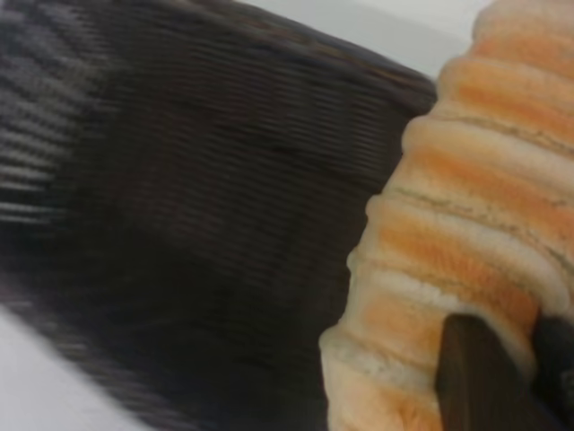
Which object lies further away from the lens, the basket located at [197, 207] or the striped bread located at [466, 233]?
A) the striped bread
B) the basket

B

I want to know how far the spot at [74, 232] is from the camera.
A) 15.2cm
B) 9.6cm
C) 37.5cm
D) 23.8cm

C

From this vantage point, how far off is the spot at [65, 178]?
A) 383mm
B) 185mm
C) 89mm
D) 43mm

A

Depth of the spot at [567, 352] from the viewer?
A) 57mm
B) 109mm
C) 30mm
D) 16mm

B

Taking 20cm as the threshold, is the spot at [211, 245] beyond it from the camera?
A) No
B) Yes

B

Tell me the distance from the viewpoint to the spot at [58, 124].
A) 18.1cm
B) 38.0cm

B

